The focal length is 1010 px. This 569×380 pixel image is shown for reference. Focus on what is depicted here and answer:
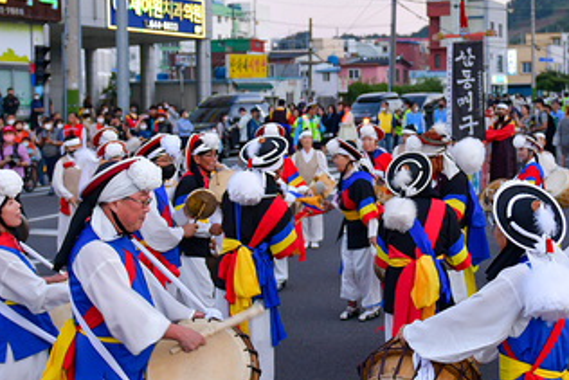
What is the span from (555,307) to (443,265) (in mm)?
3098

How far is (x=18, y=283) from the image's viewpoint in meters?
5.05

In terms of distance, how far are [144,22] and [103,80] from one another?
86.6 feet

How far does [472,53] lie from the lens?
17368 mm

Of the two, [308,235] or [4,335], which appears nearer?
[4,335]

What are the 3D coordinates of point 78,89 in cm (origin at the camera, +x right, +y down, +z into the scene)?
(-507, -248, 2522)

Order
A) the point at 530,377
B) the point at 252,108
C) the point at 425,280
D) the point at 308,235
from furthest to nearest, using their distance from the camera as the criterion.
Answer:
the point at 252,108
the point at 308,235
the point at 425,280
the point at 530,377

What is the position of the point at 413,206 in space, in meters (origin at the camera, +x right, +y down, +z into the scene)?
(0.82, 0.10, 6.40)

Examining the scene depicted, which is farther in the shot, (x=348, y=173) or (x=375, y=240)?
(x=348, y=173)

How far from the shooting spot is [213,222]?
8.46 metres

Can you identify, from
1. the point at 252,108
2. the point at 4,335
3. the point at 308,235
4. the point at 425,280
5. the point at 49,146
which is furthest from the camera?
the point at 252,108

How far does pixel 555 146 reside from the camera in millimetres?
23842

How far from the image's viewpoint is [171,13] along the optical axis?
41315 mm

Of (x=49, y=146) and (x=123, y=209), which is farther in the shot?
(x=49, y=146)

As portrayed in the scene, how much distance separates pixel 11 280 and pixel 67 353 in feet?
2.37

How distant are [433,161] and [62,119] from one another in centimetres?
1987

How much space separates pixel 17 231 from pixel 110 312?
150 cm

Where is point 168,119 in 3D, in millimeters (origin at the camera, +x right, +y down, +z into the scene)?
(-3020, -1829, 26591)

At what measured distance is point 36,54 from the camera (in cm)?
2425

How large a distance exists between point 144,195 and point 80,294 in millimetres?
511

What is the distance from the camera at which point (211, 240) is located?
905 cm

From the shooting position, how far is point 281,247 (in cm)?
696

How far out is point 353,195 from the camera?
8296 millimetres
